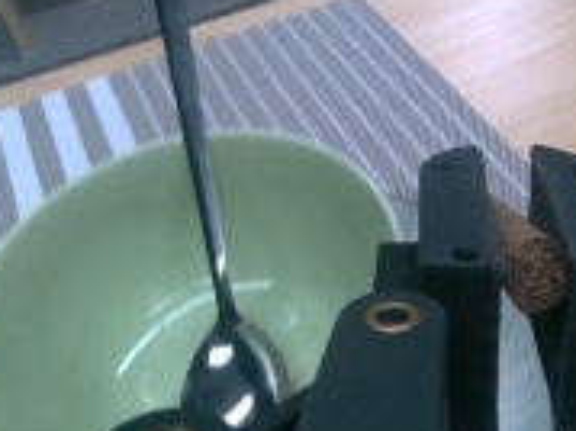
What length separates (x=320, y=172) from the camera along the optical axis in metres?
0.229

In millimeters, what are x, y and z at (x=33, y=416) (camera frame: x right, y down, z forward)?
(-67, 54, 211)

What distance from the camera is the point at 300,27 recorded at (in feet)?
1.318

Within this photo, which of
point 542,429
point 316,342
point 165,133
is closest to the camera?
point 542,429

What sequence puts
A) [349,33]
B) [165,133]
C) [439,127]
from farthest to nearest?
1. [349,33]
2. [165,133]
3. [439,127]

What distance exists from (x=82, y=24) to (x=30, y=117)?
1.234 m

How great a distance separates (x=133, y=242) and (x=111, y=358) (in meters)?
0.038

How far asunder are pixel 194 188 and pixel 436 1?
8.93 inches

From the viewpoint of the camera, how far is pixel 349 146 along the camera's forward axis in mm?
332

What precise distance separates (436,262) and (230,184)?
0.175 m

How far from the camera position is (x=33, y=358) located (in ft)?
0.730

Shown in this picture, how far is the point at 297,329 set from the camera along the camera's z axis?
251 mm

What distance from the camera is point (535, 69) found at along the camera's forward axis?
0.348m

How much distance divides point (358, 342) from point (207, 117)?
30.3cm

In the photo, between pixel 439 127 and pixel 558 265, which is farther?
pixel 439 127

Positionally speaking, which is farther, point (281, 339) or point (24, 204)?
point (24, 204)

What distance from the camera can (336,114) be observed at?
0.349m

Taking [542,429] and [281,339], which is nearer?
[542,429]

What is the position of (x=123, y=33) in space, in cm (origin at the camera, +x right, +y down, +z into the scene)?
(-32.3, -37.0, 148.5)

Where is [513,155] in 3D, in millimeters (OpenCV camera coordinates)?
(104, -27, 311)

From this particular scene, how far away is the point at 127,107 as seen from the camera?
37.6 centimetres

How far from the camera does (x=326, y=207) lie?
0.769ft

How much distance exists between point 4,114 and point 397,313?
0.353 m
